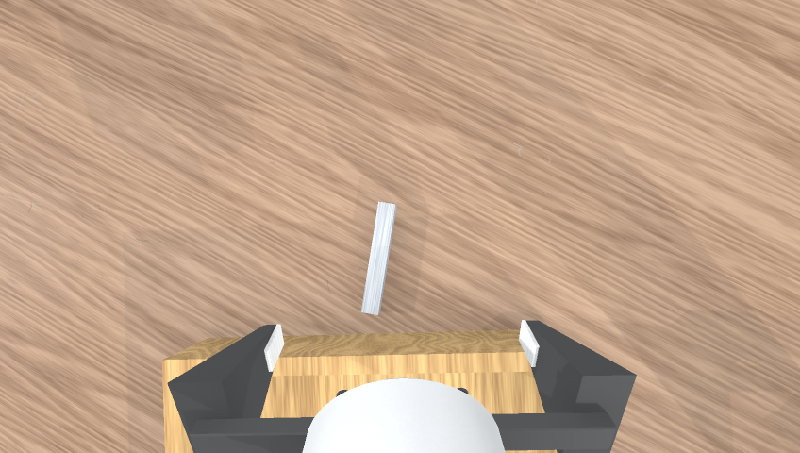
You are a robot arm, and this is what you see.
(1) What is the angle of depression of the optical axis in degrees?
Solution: 85 degrees
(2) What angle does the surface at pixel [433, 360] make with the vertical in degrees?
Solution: 90 degrees
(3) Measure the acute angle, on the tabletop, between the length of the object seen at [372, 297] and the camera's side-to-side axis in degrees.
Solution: 81 degrees
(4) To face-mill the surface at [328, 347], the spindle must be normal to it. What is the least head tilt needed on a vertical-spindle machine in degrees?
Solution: 90 degrees
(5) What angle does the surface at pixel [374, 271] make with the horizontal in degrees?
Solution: 0 degrees
